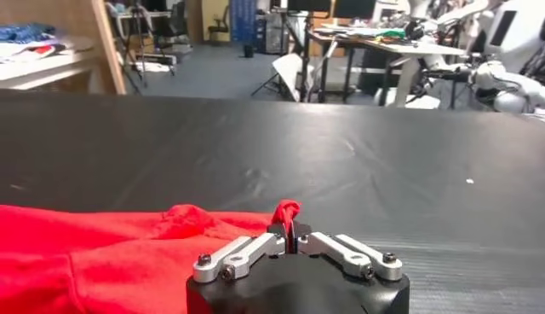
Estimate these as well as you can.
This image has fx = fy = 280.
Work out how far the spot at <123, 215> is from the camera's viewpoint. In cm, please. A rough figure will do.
That's 22 centimetres.

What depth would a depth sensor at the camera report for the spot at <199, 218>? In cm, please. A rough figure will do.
Estimated at 22 centimetres.

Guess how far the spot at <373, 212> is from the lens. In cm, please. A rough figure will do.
Approximately 25 centimetres.

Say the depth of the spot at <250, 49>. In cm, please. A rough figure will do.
I'd estimate 575 centimetres.

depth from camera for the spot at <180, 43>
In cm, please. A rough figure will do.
586 centimetres, roughly.

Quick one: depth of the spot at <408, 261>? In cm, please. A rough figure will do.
About 21 centimetres from the camera.

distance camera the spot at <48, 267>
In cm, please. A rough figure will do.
About 17 centimetres.

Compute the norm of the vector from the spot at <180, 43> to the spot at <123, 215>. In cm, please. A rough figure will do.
About 645 centimetres, straight-line.

